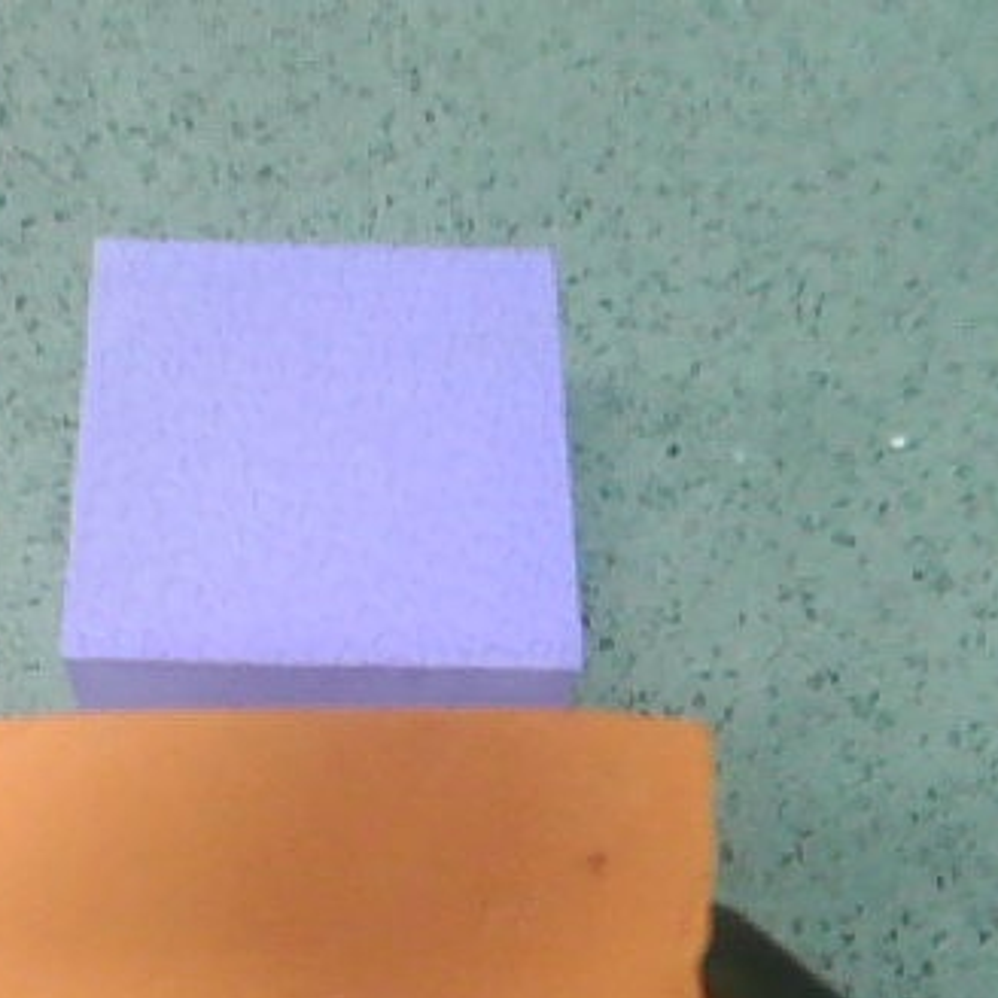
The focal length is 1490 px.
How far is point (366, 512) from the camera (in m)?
0.178
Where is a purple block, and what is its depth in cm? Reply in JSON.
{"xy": [327, 485], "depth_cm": 17.9}
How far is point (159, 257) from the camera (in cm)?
19.4
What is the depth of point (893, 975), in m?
0.216
